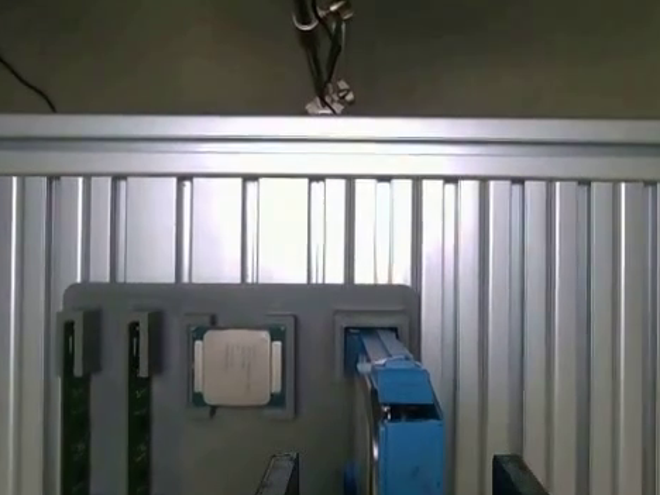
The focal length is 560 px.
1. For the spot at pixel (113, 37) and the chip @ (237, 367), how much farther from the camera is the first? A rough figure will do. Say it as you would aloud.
eight hundred eighty-one millimetres
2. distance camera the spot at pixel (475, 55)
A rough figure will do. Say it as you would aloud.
one thousand one hundred fifty-one millimetres
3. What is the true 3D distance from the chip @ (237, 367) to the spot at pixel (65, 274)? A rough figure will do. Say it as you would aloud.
one hundred twenty-one millimetres
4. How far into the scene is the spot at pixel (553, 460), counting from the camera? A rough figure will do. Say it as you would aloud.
three hundred twenty-one millimetres
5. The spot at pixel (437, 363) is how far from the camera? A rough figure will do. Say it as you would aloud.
three hundred twenty-four millimetres
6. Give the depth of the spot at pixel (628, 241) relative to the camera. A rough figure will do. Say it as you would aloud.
three hundred twenty-four millimetres
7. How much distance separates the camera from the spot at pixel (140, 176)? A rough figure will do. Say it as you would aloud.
three hundred thirty-six millimetres
